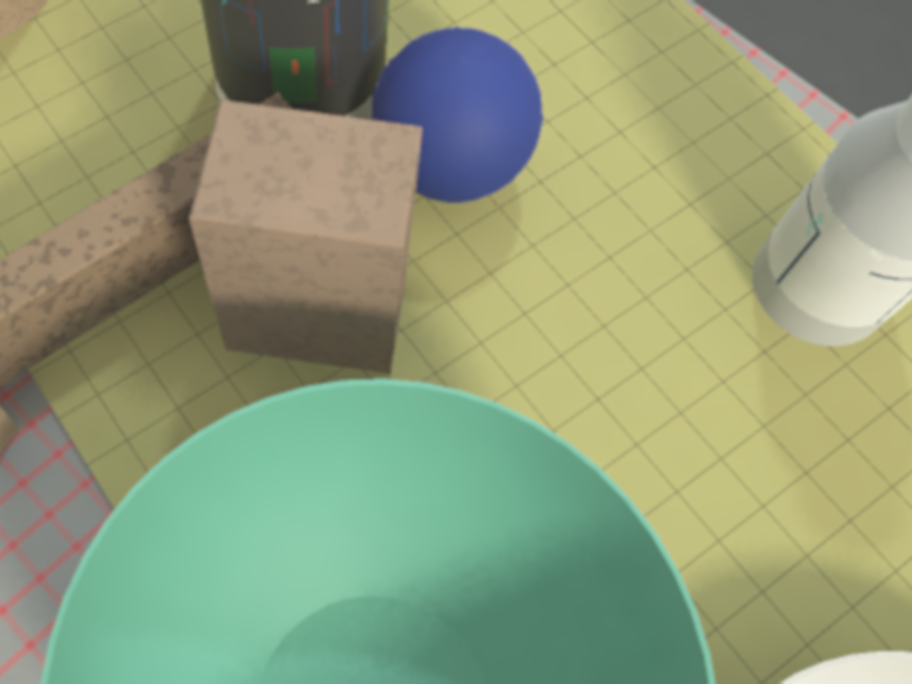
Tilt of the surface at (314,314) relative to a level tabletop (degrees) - 90 deg
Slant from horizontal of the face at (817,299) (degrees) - 90 deg
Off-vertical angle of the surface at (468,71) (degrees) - 82 deg
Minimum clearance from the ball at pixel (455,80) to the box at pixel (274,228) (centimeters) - 1.9 cm
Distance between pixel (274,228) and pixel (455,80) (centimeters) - 8.9 cm
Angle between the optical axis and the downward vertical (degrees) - 25 deg
